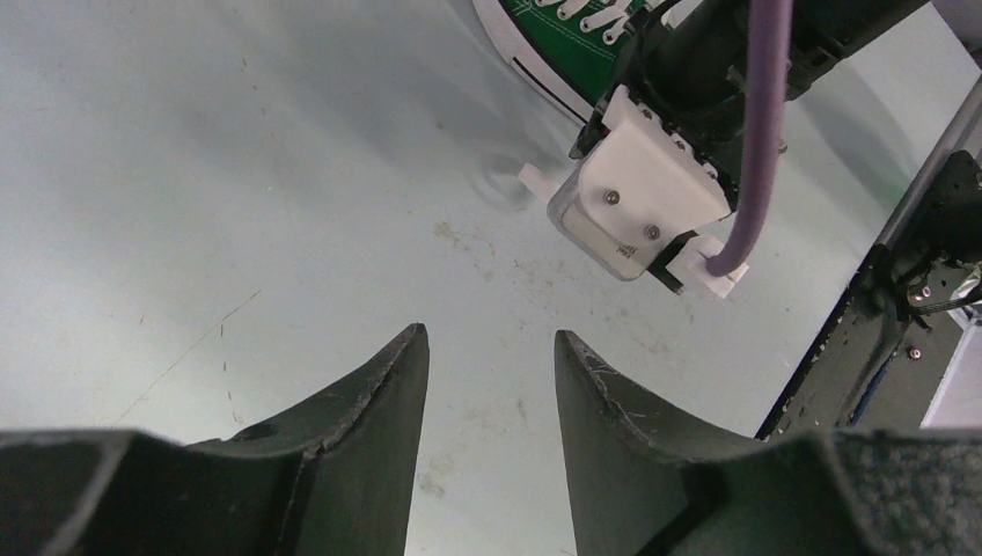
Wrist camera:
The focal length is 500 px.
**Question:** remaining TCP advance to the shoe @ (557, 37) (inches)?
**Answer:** About 10.0in.

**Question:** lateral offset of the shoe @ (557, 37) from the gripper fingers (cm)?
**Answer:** 4.5cm to the right.

